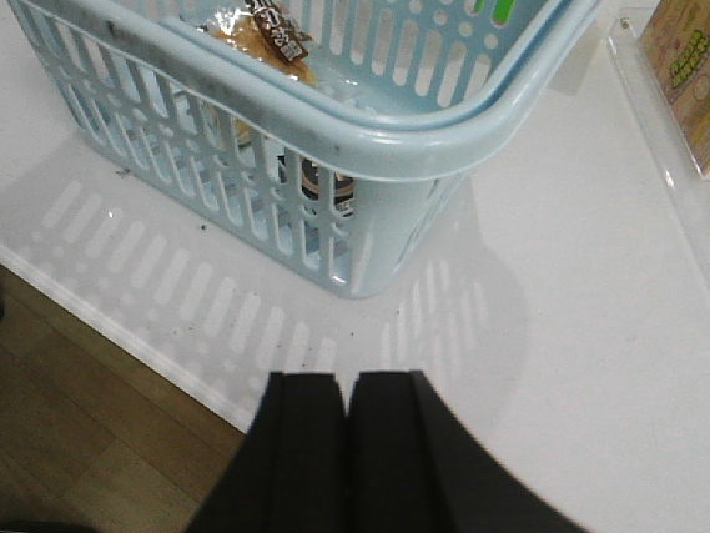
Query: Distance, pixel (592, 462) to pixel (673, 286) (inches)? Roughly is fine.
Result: 6in
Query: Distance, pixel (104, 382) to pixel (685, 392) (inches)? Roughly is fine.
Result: 40in
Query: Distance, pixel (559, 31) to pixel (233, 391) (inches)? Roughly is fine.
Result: 10in
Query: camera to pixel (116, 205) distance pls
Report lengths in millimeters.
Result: 414mm
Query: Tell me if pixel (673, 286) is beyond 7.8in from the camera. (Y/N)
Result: Y
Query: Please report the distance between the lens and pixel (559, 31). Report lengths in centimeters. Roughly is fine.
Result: 26cm
